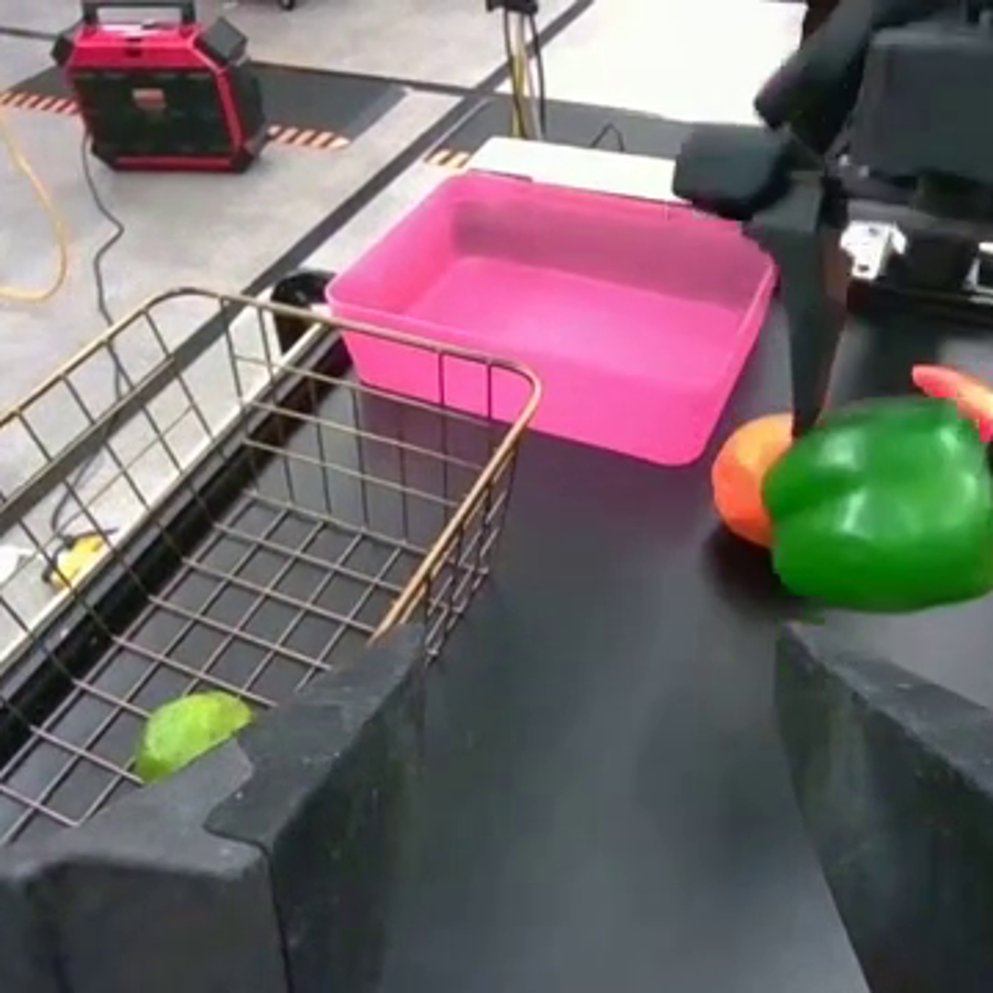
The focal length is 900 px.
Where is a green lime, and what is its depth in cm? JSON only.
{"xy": [199, 718], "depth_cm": 37.6}
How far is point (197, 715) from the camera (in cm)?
37.6
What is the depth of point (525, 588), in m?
0.473
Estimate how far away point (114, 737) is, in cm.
41.9
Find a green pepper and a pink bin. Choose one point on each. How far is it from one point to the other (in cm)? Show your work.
Green pepper: at (881, 492), depth: about 29.2 cm
Pink bin: at (605, 288), depth: about 65.8 cm
Gap in the image plane: about 16.5 cm
Depth gap = 65.8 - 29.2 = 36.6 cm
Total distance = sqrt(gap in the image plane^2 + depth gap^2) = sqrt(16.5^2 + 36.6^2) = 40.1 cm
